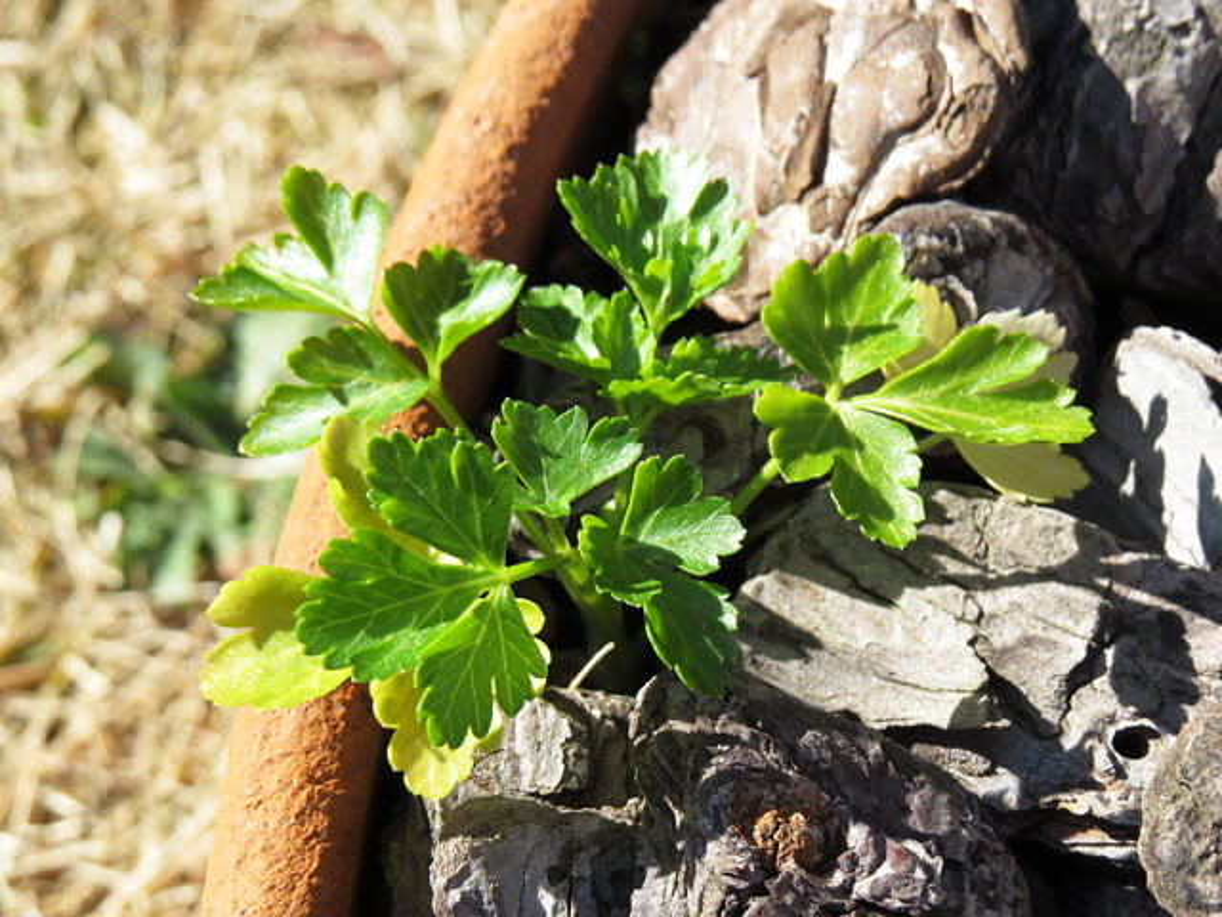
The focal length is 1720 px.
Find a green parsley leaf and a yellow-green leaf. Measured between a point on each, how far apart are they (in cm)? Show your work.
Green parsley leaf: at (984, 392), depth ≈ 26.6 cm
Yellow-green leaf: at (264, 644), depth ≈ 25.6 cm
Gap across the image ≈ 11.6 cm
Depth gap = 26.6 - 25.6 = 1.0 cm
Distance = √(gap across the image² + depth gap²) = √(11.6² + 1.0²) = 11.6 cm
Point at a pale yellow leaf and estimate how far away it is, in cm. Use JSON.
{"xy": [1026, 470], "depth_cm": 27.4}
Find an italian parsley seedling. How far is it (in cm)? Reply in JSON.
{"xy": [547, 457], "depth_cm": 25.2}
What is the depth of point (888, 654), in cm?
26.6
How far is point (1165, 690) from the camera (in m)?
0.264
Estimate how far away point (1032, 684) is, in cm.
26.5
